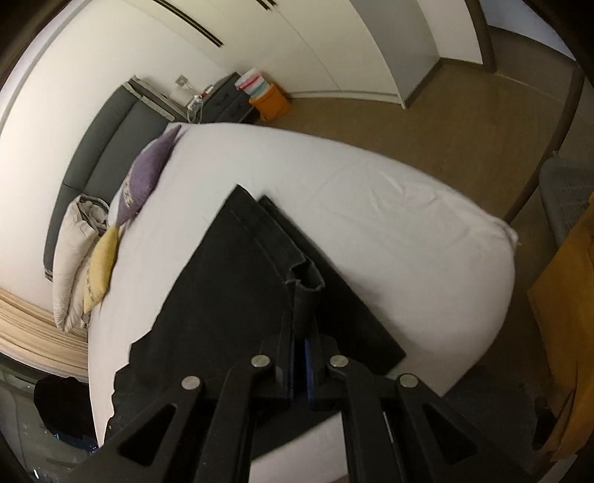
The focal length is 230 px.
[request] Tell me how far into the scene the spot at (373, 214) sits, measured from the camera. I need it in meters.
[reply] 0.167 metres
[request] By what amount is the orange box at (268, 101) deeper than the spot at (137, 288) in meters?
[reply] 0.964 metres
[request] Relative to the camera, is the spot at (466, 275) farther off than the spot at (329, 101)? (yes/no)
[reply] No
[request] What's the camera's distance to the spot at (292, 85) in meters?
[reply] 1.325 metres
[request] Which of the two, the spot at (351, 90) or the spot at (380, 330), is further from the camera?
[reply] The spot at (351, 90)
